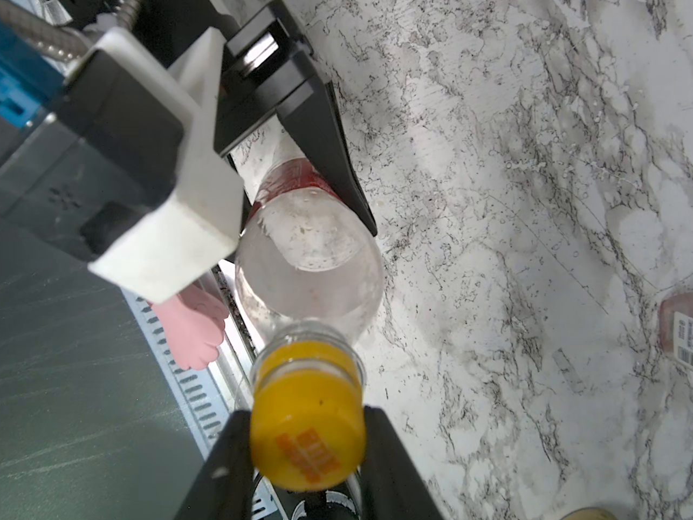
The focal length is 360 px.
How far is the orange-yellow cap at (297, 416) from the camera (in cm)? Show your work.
Real span: about 2.5 cm
Edge pixels: (251, 419), (362, 412)
Apparent span = sqrt((362 - 251)^2 + (419 - 412)^2) = 111 px
Depth = focal length * real span / apparent span = 360 * 2.5 / 111 = 8.1 cm
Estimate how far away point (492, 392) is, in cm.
37.1
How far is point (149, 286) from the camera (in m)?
0.088
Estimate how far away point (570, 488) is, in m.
0.406
